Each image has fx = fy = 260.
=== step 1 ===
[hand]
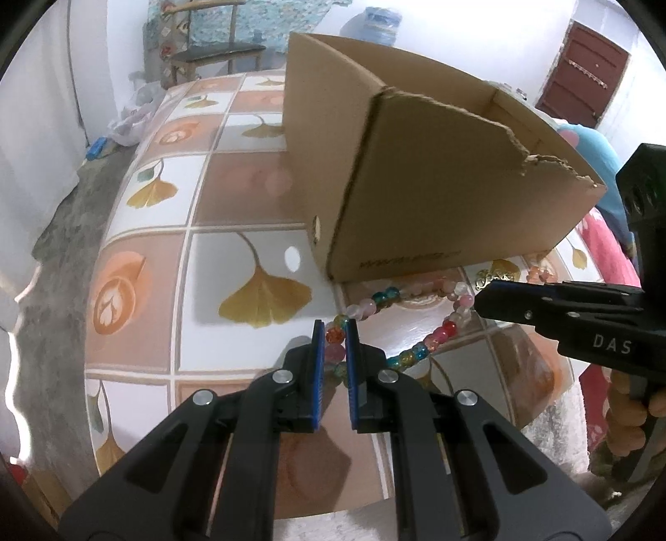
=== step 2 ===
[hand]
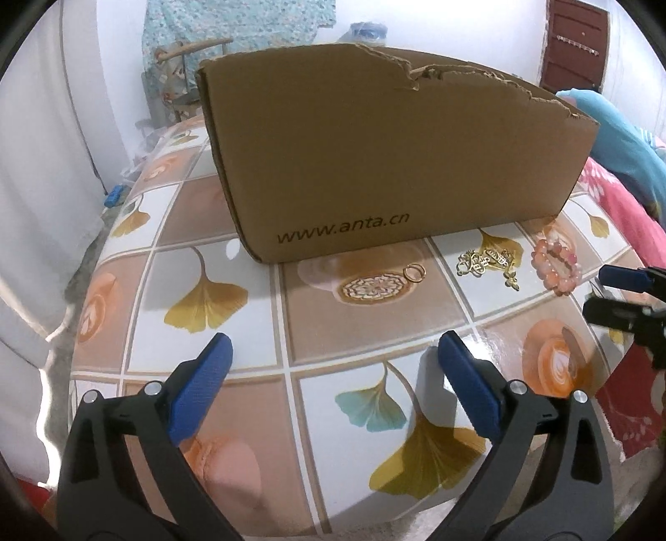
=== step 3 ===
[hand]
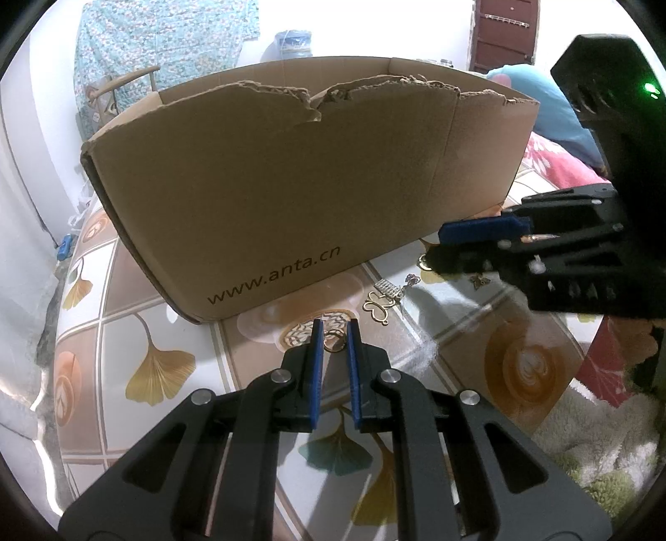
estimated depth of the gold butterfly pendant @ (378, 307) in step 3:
14.1 cm
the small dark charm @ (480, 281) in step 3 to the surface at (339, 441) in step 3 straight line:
12.9 cm
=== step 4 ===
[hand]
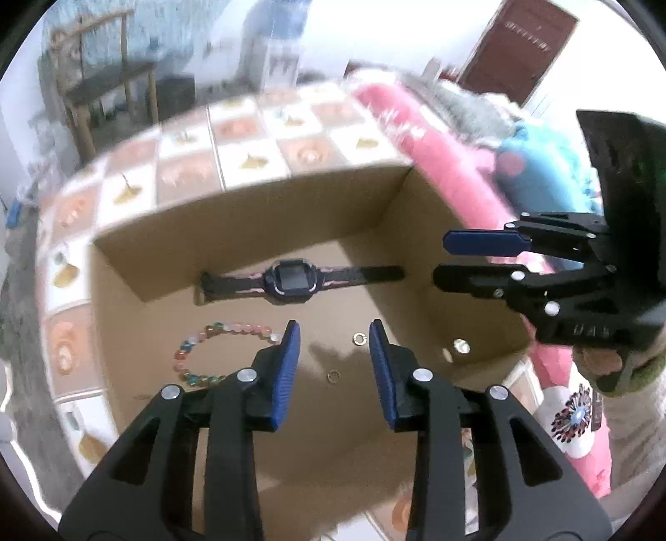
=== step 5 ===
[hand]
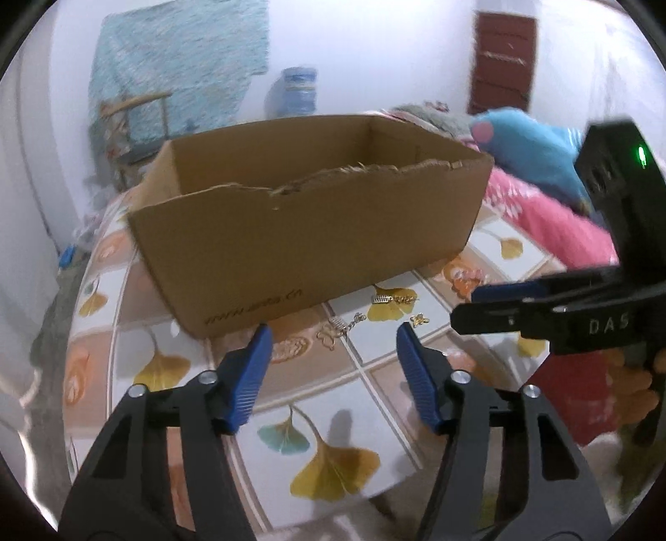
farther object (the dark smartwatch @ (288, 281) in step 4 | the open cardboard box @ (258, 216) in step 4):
the dark smartwatch
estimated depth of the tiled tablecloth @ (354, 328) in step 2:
12.3 cm
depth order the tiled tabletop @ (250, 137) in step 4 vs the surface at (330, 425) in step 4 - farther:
the tiled tabletop @ (250, 137) in step 4
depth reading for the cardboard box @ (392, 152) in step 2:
10.3 cm
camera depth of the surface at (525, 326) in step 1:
16.1 cm
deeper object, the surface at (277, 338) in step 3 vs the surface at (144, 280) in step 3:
the surface at (144, 280) in step 3
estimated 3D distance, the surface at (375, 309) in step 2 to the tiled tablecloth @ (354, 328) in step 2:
1.5 cm
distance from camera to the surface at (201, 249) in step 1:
14.8 cm
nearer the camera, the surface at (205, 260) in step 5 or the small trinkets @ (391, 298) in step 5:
the surface at (205, 260) in step 5
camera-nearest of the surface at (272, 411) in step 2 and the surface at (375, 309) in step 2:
the surface at (272, 411) in step 2
